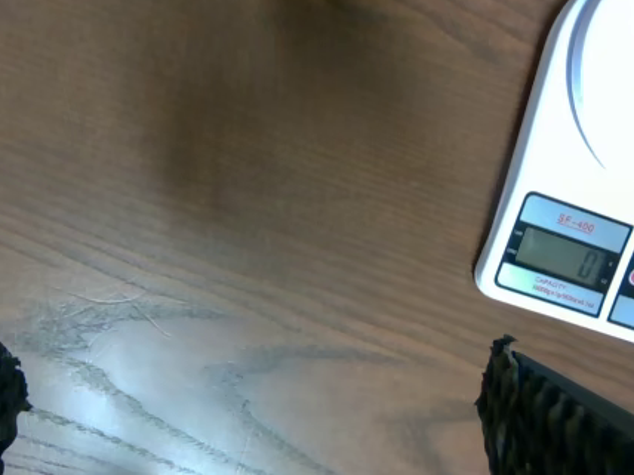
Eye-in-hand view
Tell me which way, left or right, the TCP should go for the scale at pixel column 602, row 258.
Right
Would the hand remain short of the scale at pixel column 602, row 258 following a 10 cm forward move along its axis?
Yes
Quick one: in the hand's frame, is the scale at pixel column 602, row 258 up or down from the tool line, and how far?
Down by 6.8 cm
